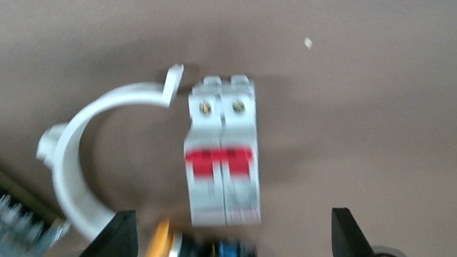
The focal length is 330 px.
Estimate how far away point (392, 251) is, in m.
0.257
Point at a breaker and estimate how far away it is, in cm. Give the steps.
Position in the image: (221, 144)
Edges: (184, 152), (257, 149)
Apparent span = √((257 - 184)² + (152 - 149)²) = 73 px
True span ≈ 3.5 cm
Distance from the camera = focal length · true span / apparent span = 330 · 3.5 / 73 = 15.8 cm
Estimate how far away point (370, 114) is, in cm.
22.5
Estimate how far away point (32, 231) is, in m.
0.226
